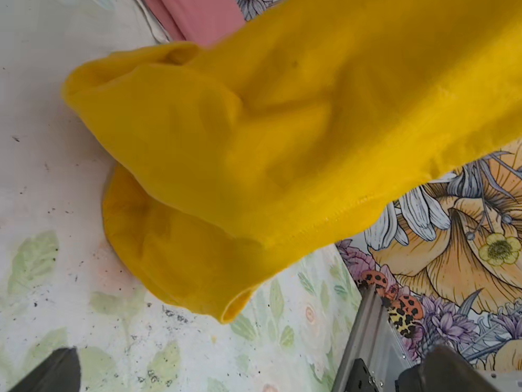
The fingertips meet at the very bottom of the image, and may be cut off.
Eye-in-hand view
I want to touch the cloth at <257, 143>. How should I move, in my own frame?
right by 0.1 inches / up by 0.9 inches / forward by 3.6 inches
